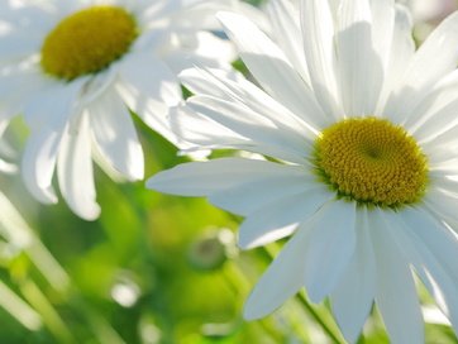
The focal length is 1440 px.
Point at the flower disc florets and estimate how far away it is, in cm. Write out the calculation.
Position in the image: (372, 162)
Edges: (316, 141), (427, 182)
Apparent size = sqrt((427 - 316)^2 + (182 - 141)^2) = 118 px
Actual size: about 2.2 cm
Distance = focal length * actual size / apparent size = 1440 * 2.2 / 118 = 26.8 cm
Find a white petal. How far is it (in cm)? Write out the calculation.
Position in the image: (218, 176)
Edges: (146, 184), (309, 172)
Apparent size = sqrt((309 - 146)^2 + (184 - 172)^2) = 163 px
Actual size: about 2.8 cm
Distance = focal length * actual size / apparent size = 1440 * 2.8 / 163 = 24.7 cm
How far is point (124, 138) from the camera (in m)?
0.285
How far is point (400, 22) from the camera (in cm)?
27.1
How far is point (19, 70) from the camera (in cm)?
31.3
